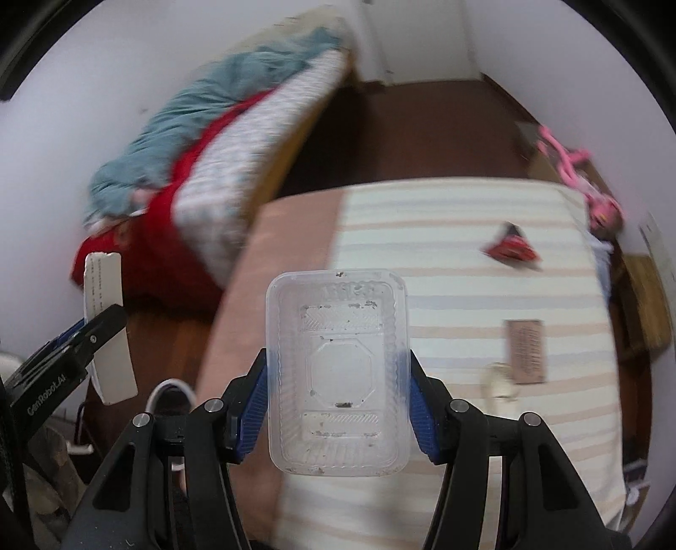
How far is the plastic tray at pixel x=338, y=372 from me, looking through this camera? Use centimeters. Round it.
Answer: 11 centimeters
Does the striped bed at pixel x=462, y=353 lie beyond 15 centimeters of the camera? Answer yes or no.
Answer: yes
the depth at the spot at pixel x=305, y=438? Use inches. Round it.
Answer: 4 inches
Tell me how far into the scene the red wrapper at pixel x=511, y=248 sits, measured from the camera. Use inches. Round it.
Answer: 10 inches
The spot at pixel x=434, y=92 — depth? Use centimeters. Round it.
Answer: 147 centimeters
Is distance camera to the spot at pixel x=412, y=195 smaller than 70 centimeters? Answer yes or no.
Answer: yes
